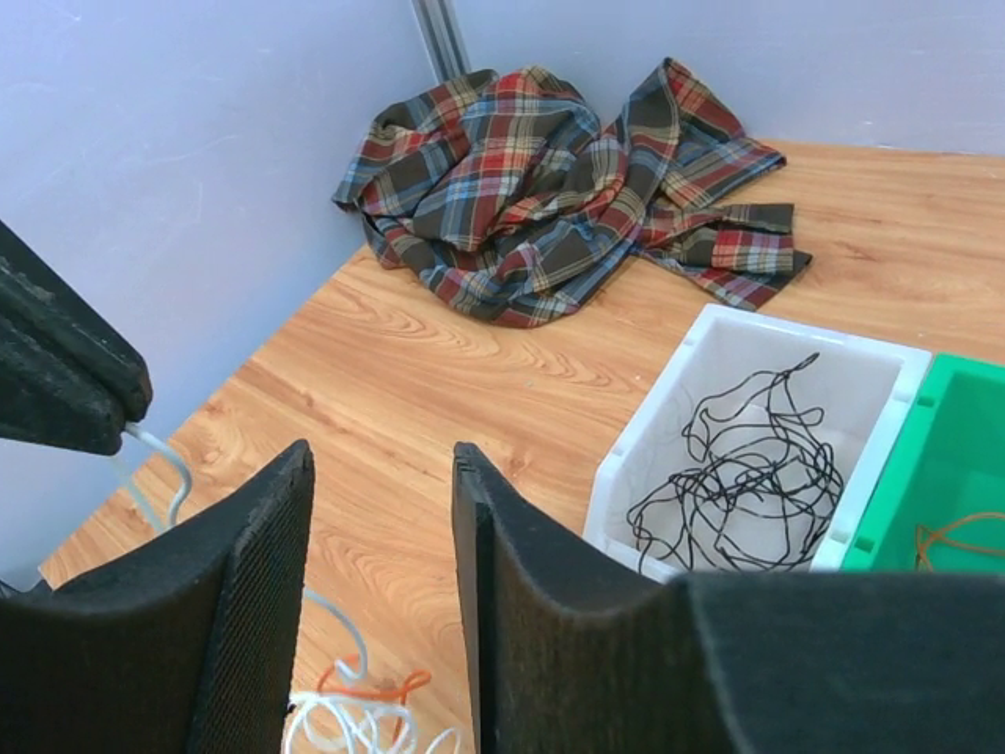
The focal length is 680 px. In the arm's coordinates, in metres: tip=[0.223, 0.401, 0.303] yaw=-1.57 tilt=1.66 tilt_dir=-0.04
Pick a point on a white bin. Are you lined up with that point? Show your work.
White bin: pixel (864, 376)
Going straight down, the gripper lands: below the picture
Offset right in the picture: about 0.193 m
Offset up in the picture: about 0.173 m
Picture right, in the arm's axes = (cos(yaw), sin(yaw)) = (cos(-1.57), sin(-1.57)) = (0.001, -1.000)
Picture up, in the arm's axes = (-sin(yaw), cos(yaw)) = (1.000, 0.001)
Move = offset right * picture right + offset up * picture up = 0.193 * (0.001, -1.000) + 0.173 * (1.000, 0.001) = (0.173, -0.193) m
Target = tip + move = (0.223, 0.401) + (0.173, -0.193) = (0.396, 0.208) m
Length of the move = sqrt(0.173^2 + (-0.193)^2) = 0.259 m
Lined up (within 0.02 m)? 0.259 >= 0.02, so no
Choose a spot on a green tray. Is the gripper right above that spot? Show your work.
Green tray: pixel (988, 448)
Going straight down, the gripper lands: below the picture
Offset right in the picture: about 0.241 m
Offset up in the picture: about 0.137 m
Picture right, in the arm's axes = (cos(yaw), sin(yaw)) = (cos(-1.57), sin(-1.57)) = (0.001, -1.000)
Picture up, in the arm's axes = (-sin(yaw), cos(yaw)) = (1.000, 0.001)
Move = offset right * picture right + offset up * picture up = 0.241 * (0.001, -1.000) + 0.137 * (1.000, 0.001) = (0.137, -0.241) m
Target = tip + move = (0.223, 0.401) + (0.137, -0.241) = (0.360, 0.160) m
Length of the move = sqrt(0.137^2 + (-0.241)^2) = 0.277 m
Lined up (within 0.02 m)? 0.277 >= 0.02, so no
